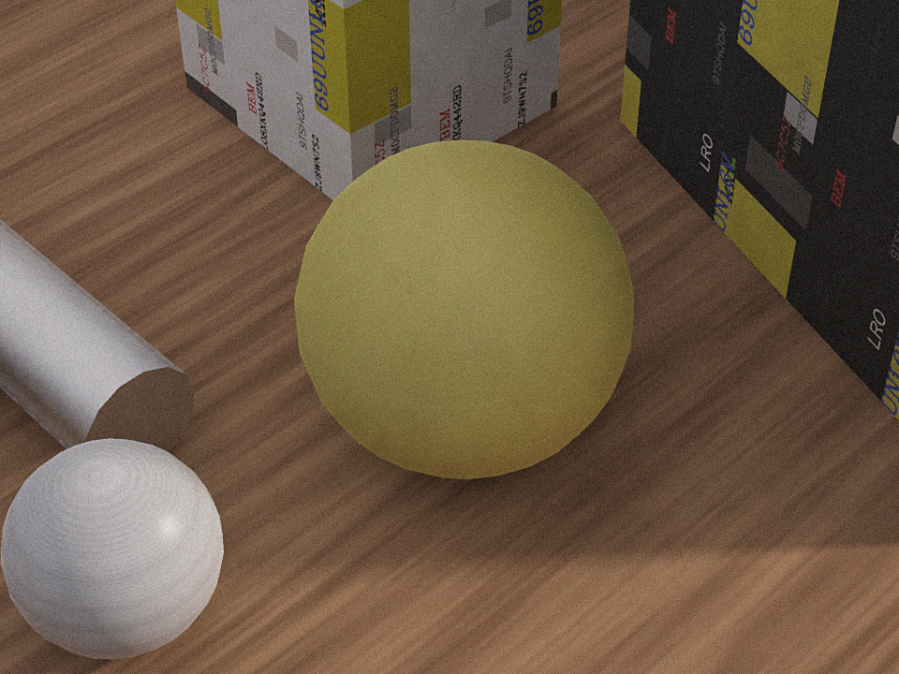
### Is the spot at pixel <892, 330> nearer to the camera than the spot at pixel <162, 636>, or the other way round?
The spot at pixel <162, 636>.

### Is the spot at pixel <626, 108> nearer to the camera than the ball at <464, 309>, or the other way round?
The ball at <464, 309>.

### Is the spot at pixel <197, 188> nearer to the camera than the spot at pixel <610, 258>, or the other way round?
The spot at pixel <610, 258>.

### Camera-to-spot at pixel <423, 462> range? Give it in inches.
Approx. 12.9 inches.

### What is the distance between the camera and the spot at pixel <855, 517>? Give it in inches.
Approx. 13.7 inches.

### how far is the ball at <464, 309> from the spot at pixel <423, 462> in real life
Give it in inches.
Approx. 1.4 inches.

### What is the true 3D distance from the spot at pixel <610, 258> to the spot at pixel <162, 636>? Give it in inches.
Approx. 4.2 inches.

